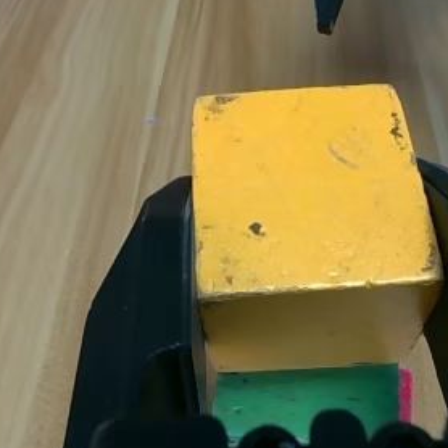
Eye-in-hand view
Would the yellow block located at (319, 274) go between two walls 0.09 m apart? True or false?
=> True.
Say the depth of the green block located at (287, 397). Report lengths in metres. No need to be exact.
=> That's 0.13 m.
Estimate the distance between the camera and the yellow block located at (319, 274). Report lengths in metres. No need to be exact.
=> Approximately 0.10 m.
